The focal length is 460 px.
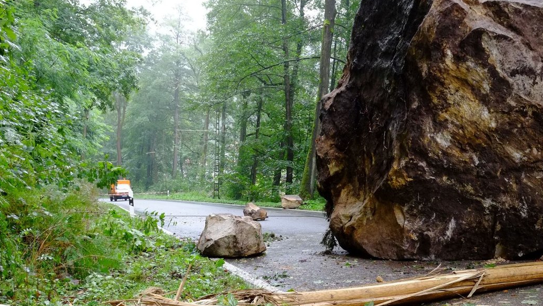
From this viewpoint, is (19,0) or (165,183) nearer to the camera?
(19,0)

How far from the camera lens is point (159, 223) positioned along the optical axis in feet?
41.5

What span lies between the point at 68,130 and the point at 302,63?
79.3ft

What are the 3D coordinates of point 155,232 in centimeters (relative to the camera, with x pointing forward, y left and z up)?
(961, 227, -161)

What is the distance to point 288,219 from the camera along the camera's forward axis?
1407 centimetres

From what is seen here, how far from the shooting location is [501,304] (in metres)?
4.19

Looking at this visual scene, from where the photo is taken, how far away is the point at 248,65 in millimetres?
26857

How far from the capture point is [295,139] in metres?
30.5

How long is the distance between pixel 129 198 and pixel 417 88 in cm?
1540

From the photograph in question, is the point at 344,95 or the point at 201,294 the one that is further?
the point at 344,95

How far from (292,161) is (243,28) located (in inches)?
337

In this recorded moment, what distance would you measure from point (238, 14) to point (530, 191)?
87.5ft

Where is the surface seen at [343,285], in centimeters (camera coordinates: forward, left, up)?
(504, -81, -149)

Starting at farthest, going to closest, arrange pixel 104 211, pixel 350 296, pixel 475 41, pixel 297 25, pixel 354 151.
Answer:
pixel 297 25 → pixel 104 211 → pixel 354 151 → pixel 475 41 → pixel 350 296

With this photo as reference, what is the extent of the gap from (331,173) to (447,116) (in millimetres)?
2324

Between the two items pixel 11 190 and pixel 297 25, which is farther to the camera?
pixel 297 25

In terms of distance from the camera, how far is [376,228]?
6.67 metres

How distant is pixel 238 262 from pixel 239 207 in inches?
594

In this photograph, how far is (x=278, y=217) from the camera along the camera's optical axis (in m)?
14.8

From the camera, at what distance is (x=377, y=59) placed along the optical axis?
711 centimetres

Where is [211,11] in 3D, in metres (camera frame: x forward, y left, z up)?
(31.72, 3.72, 9.11)

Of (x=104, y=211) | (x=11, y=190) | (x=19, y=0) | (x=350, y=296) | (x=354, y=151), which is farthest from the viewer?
(x=19, y=0)

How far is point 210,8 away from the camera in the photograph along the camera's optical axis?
3165 cm
